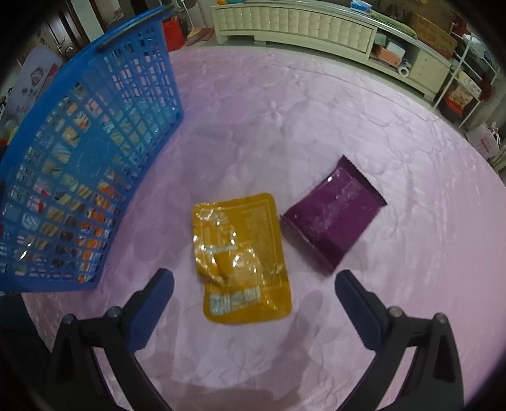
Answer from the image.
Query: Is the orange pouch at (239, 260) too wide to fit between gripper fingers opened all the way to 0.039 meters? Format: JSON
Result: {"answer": true}
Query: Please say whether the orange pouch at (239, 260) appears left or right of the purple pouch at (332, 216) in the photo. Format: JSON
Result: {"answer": "left"}
